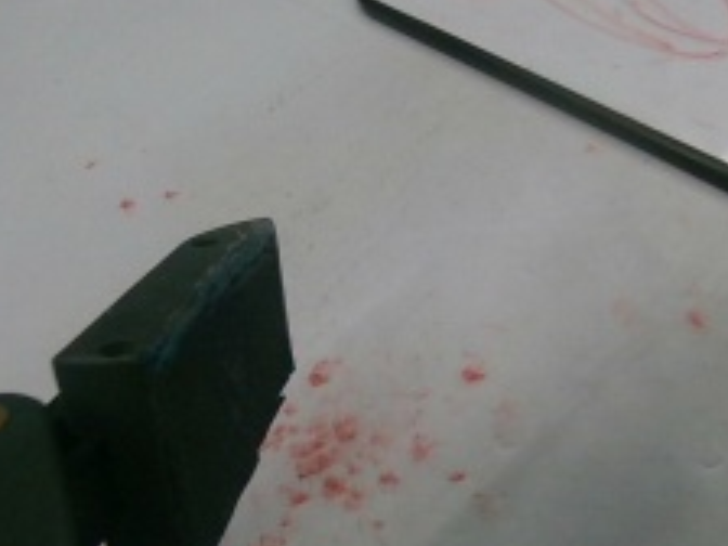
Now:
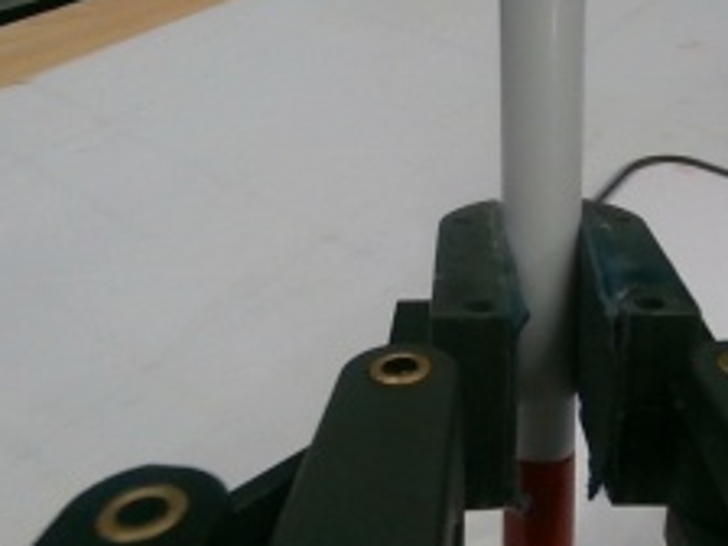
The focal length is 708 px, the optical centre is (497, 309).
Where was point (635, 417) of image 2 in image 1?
on the gripper
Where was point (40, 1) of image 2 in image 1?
out of view
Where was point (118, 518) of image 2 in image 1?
on the gripper
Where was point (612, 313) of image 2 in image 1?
on the gripper
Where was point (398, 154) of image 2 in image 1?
out of view
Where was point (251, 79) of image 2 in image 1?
out of view
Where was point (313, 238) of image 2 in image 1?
out of view
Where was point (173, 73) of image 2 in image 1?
out of view
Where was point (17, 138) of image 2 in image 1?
out of view
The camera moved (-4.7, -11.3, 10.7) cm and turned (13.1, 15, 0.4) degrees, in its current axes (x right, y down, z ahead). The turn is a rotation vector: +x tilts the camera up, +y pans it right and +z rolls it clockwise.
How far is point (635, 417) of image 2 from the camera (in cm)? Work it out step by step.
In image 1: it moves with the camera, so can't triangulate
Estimated depth ≈ 8.2 cm
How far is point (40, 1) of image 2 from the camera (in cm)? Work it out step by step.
In image 1: out of view, so can't triangulate
Estimated depth ≈ 138.3 cm
